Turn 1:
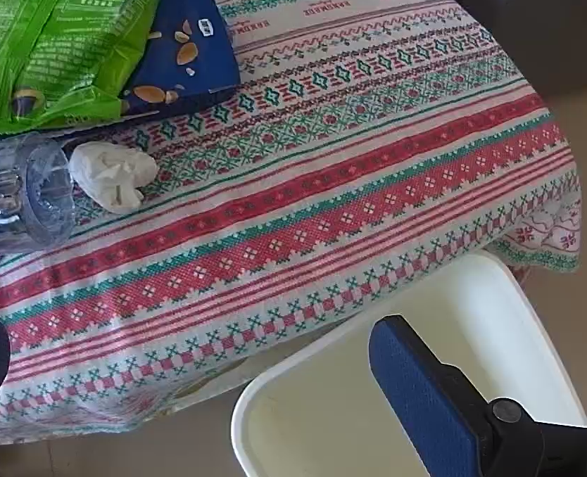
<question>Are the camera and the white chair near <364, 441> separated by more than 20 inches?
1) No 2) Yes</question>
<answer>1)</answer>
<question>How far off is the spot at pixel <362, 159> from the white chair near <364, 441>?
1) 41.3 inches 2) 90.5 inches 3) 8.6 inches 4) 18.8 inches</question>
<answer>3)</answer>
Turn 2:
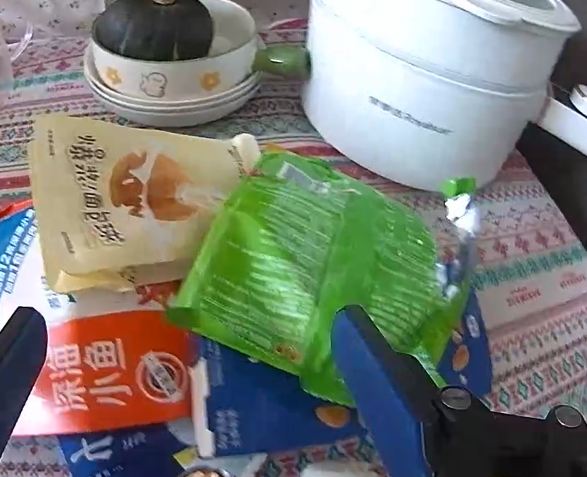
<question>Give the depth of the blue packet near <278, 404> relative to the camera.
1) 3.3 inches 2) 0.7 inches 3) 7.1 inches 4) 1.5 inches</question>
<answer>3)</answer>
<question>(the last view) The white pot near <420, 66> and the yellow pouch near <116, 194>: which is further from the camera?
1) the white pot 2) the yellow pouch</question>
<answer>1)</answer>
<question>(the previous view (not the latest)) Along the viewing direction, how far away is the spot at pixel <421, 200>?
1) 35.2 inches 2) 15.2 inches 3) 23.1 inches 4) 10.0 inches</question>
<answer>4)</answer>
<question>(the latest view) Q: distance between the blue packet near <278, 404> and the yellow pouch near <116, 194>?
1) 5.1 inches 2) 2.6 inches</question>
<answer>1)</answer>
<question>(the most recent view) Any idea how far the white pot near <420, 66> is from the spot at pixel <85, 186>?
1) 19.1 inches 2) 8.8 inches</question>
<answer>2)</answer>
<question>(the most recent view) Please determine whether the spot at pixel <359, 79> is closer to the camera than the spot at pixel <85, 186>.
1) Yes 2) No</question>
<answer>2)</answer>
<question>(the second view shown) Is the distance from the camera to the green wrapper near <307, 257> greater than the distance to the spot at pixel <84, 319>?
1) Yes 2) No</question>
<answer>1)</answer>
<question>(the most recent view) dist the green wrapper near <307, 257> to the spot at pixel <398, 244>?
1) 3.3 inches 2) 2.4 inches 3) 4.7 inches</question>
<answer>2)</answer>
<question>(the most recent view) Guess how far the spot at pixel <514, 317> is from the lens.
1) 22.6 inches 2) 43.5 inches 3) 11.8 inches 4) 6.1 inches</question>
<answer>3)</answer>
